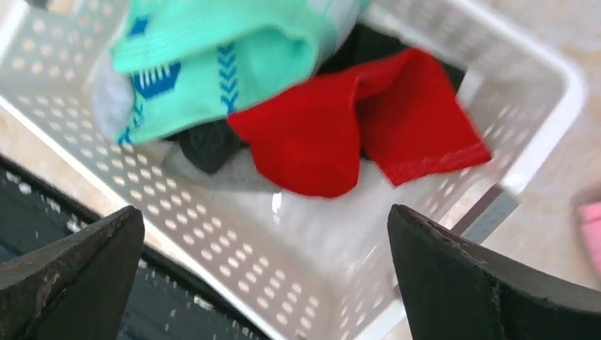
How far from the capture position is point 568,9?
27.5 cm

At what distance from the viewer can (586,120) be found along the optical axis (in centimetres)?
28.0

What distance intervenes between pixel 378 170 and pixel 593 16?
16.8 centimetres

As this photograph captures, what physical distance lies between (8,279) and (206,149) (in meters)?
0.210

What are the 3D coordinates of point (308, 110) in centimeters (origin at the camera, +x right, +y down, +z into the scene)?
(0.4, -3.2, 22.0)

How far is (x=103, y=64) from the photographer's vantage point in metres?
0.329

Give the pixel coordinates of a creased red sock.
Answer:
(350, 125)

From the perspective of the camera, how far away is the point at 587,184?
0.283 meters

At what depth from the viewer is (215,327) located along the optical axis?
0.334 meters

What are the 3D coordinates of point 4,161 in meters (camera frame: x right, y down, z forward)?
(-0.267, -0.008, 0.357)

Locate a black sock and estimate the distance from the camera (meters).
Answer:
[204, 143], 0.283 meters

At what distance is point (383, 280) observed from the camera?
25.8 cm

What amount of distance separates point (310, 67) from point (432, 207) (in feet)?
0.383

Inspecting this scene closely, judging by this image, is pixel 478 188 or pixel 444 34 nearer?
pixel 478 188

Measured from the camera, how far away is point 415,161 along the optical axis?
26.5 centimetres

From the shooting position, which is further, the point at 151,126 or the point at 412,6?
the point at 151,126

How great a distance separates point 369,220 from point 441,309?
200mm

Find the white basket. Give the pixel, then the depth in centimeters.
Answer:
(532,76), 22.8 centimeters

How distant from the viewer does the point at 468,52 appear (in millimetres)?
264

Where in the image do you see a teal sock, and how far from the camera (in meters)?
(225, 19), 0.238 meters

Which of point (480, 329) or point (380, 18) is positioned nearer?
point (480, 329)
